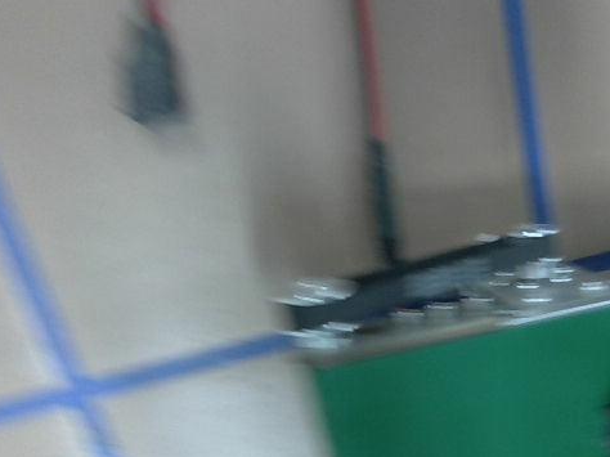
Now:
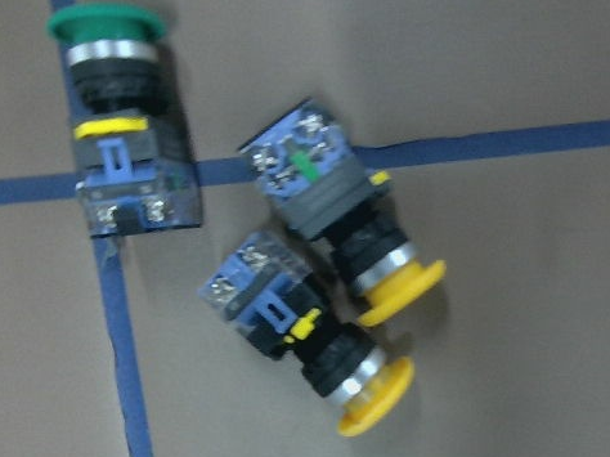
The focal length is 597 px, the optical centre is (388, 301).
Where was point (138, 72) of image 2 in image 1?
out of view
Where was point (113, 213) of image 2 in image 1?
out of view
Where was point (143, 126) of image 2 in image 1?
out of view
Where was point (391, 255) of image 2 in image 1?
out of view
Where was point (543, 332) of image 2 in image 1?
out of view
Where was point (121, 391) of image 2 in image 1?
out of view
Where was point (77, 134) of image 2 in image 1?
out of view
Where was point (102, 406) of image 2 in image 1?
out of view
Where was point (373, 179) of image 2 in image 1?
out of view
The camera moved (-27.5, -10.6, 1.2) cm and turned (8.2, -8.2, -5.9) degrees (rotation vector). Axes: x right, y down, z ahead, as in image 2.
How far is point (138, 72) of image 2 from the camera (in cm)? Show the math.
In image 1: out of view, so can't triangulate
Depth ≈ 20.3 cm
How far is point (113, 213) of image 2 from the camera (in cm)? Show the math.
In image 1: out of view, so can't triangulate
Depth ≈ 20.1 cm
